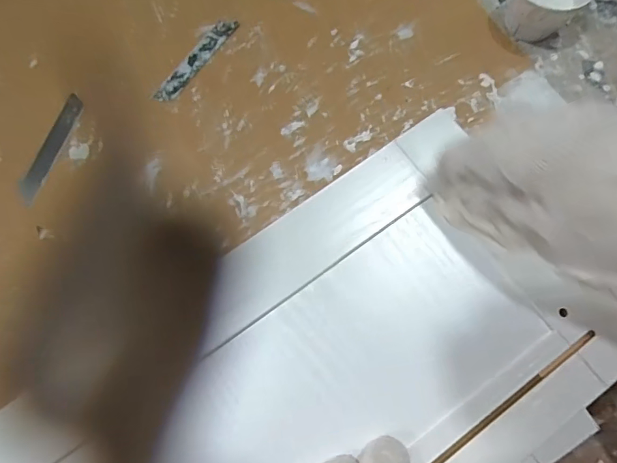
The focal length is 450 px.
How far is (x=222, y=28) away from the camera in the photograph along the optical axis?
1.308 ft

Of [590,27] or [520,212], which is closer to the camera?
[520,212]

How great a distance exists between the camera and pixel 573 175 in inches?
7.72

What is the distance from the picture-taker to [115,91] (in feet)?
1.254

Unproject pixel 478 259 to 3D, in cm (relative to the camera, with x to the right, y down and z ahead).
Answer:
(9.8, 1.6, 26.2)

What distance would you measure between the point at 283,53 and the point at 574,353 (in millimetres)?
310

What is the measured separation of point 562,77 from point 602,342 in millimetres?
241

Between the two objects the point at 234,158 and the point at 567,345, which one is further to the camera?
the point at 234,158

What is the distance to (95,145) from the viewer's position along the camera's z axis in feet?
1.219

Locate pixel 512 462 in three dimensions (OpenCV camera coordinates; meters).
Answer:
(0.106, 0.120, 0.235)

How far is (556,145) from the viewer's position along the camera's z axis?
19.7cm

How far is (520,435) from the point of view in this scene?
0.237 meters

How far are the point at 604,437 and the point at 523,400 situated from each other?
113mm

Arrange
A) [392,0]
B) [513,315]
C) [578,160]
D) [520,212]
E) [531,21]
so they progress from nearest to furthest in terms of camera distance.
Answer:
[578,160]
[520,212]
[513,315]
[531,21]
[392,0]

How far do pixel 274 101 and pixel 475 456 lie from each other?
0.289 meters

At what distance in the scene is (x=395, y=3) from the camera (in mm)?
401

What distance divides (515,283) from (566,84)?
0.712ft

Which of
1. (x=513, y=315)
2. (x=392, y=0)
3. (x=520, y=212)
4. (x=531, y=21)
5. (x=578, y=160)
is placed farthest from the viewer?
(x=392, y=0)

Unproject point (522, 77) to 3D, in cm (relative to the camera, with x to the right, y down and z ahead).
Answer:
(17.7, -12.7, 37.4)

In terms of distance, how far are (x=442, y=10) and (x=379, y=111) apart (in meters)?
0.114

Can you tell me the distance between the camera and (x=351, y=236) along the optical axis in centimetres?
27.2

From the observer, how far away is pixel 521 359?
0.806ft

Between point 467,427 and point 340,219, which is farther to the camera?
point 340,219
